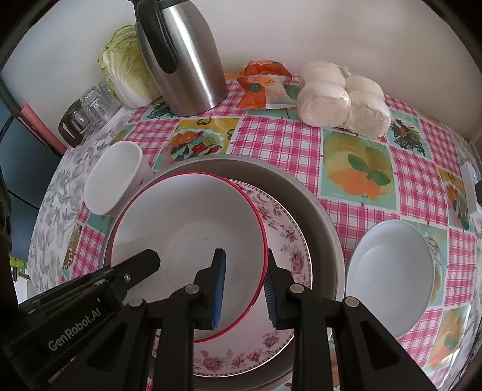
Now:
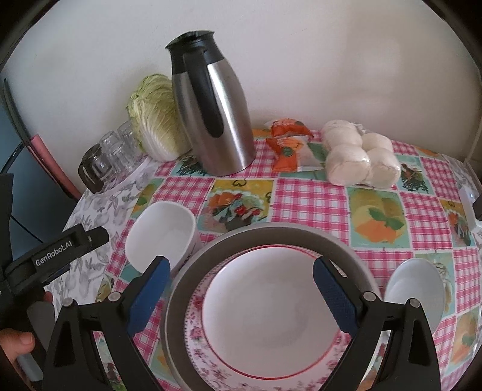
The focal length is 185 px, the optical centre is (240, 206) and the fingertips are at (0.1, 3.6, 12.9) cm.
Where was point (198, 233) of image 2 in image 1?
[151, 172]
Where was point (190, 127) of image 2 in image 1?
[154, 69]
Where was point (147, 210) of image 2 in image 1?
[106, 152]
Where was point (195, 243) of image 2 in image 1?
[143, 180]
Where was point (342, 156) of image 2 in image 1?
[315, 90]
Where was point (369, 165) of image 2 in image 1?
[350, 105]
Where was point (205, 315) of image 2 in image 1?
[117, 244]
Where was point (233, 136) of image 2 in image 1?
[199, 75]
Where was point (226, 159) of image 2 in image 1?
[191, 98]
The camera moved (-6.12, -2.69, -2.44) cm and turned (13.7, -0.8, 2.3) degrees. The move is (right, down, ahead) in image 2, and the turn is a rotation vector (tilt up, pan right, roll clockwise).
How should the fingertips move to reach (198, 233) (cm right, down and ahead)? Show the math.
Same point in image 1: (151, 172)
Lens distortion: too large to triangulate
Depth ≈ 24.4 cm
Right of the camera ≈ -5.7 cm
Down from the camera ≈ 3.7 cm
From the fingertips = (right, down, depth) - fingertips = (-5.7, 3.7, 24.4) - (0.1, 3.6, 12.9) = (-5.8, 0.1, 11.5) cm
Between the fingers? no
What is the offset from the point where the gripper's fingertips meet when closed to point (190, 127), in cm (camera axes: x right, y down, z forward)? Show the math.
Same point in image 1: (154, 69)
Lens distortion: too large to triangulate
Depth ≈ 29.1 cm
Right of the camera ≈ -8.6 cm
Down from the camera ≈ -13.6 cm
From the fingertips = (right, down, depth) - fingertips = (-8.6, -13.6, 29.1) - (0.1, 3.6, 12.9) = (-8.7, -17.2, 16.2) cm
Between the fingers? no
